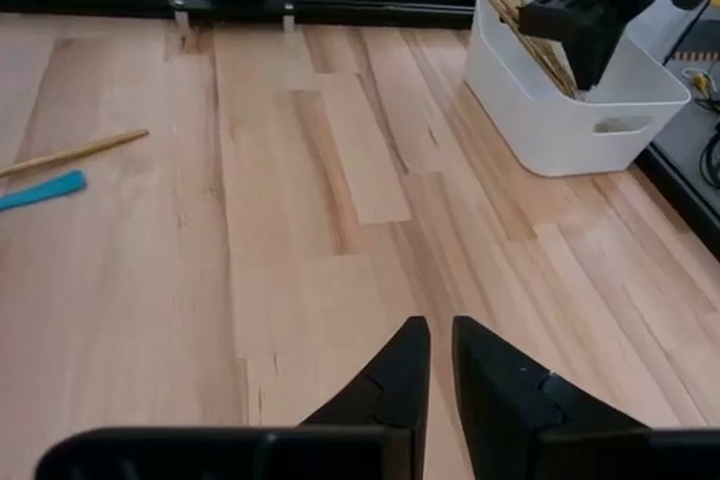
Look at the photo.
Q1. In gripper coordinates, how is the white bin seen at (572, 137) offset from the fingertips?
A1. 0.128 metres to the right, 0.015 metres up and 0.288 metres forward

